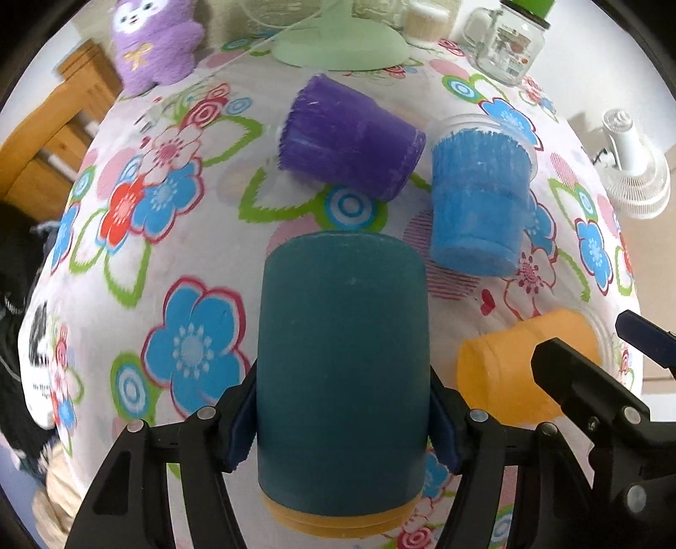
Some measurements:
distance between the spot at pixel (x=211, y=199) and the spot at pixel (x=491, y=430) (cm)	20.9
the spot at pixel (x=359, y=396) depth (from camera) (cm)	7.2
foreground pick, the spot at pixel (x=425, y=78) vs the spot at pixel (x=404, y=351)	spot at pixel (x=404, y=351)
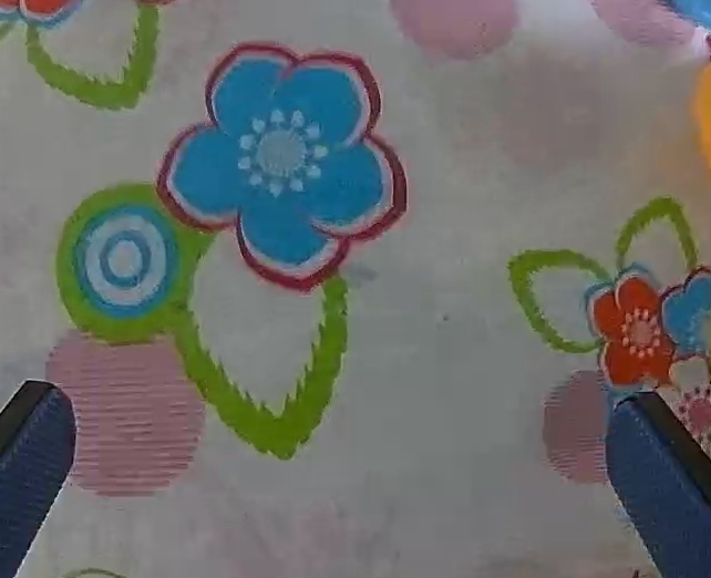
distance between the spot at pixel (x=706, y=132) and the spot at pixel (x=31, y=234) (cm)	26.4
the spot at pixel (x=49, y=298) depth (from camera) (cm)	22.6
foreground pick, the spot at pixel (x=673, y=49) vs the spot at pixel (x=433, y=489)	spot at pixel (x=433, y=489)
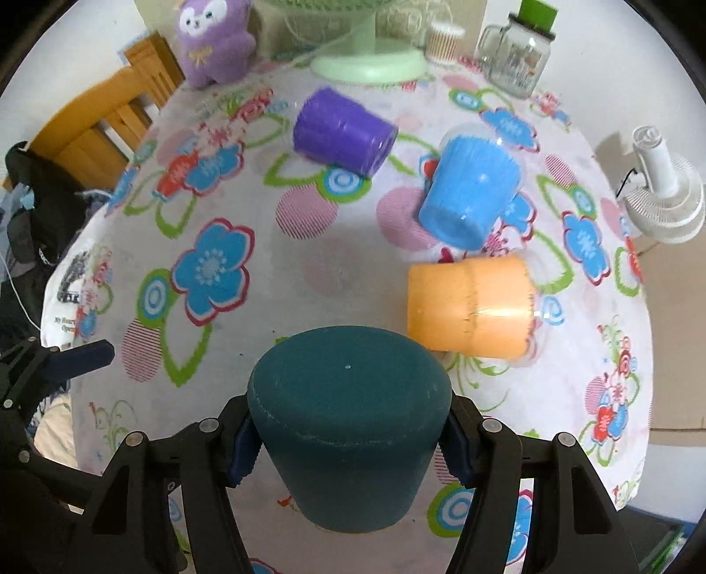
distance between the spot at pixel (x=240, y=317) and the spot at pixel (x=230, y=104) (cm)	31.2
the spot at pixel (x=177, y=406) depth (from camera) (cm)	18.3
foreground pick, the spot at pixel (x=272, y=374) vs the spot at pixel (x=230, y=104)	spot at pixel (x=272, y=374)
